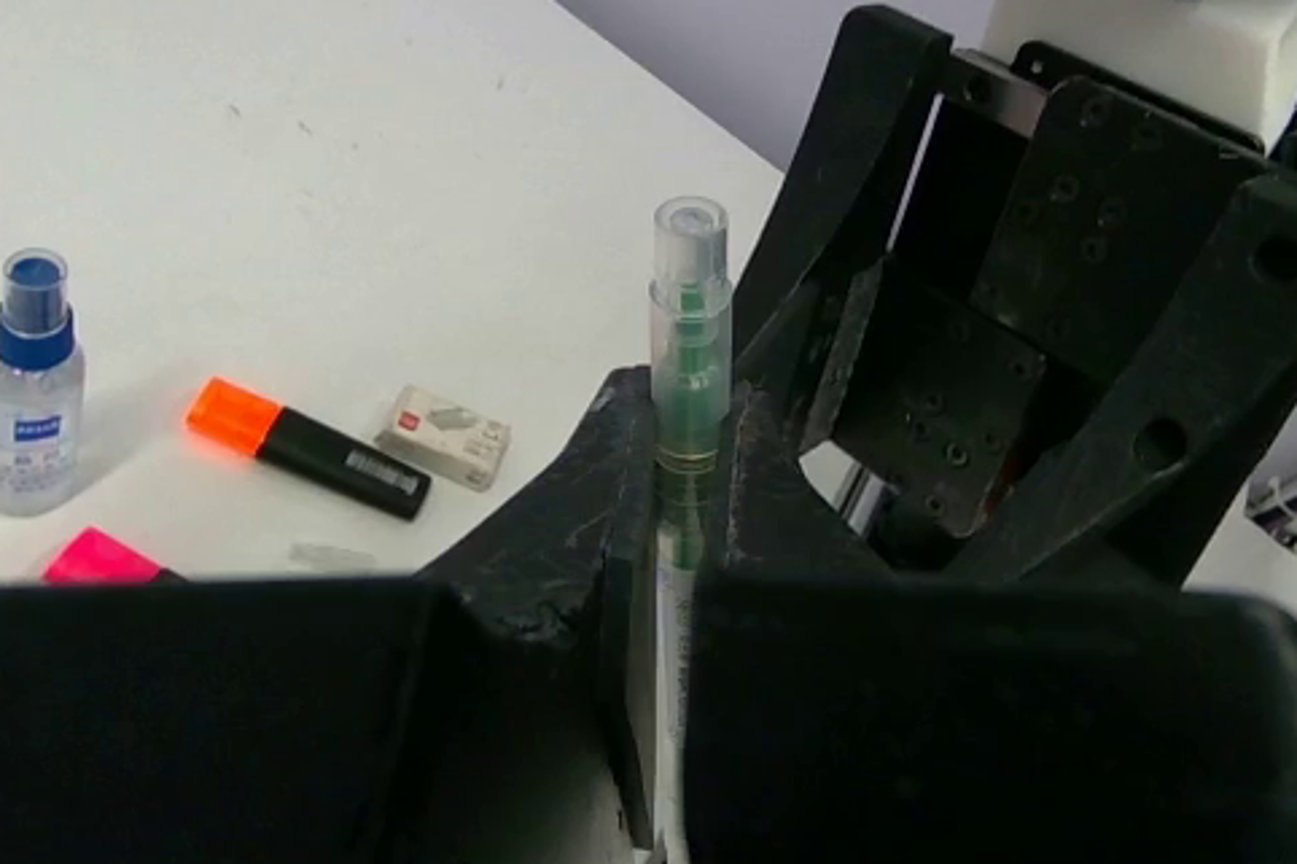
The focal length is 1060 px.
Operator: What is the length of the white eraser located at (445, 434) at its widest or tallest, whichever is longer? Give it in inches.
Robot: 2.2 in
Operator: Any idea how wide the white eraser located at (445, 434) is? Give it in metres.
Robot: 0.033 m
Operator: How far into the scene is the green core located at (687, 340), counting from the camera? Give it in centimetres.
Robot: 12.0 cm
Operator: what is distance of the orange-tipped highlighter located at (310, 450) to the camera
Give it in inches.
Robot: 18.0 in
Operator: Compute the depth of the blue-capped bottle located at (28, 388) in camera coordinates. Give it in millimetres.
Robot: 350 mm
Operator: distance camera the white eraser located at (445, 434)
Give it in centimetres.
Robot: 49.2 cm
